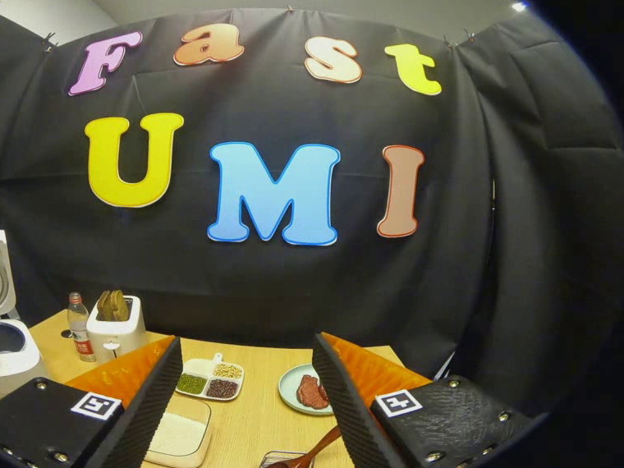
Prompt: Tell me the distance from the viewpoint to the white divided dish located at <210, 380>. Use cm. No need to be exact.
Response: Estimated at 49 centimetres.

Prompt: Is it the plate located at <290, 390> or the toaster located at <115, 326> that's farther from the camera?
Response: The plate lies farther out.

Prompt: How far from the toaster located at <115, 326> is the white divided dish located at <210, 380>? Use cm. No need to be exact.
Response: Around 26 centimetres.

Prompt: Farther one, the bottle located at <78, 328> or the point at <216, 143>?
Response: My answer is the point at <216, 143>.

